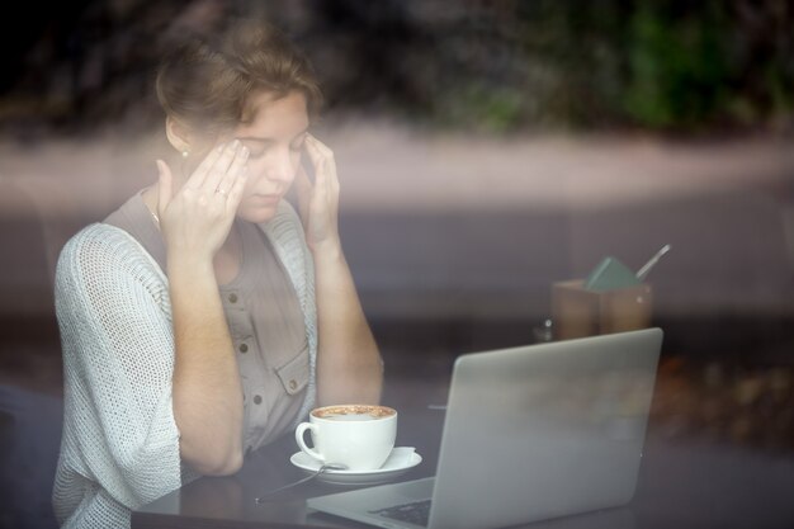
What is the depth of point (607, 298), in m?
3.388
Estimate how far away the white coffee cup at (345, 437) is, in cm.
271.4
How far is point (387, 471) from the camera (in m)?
2.732
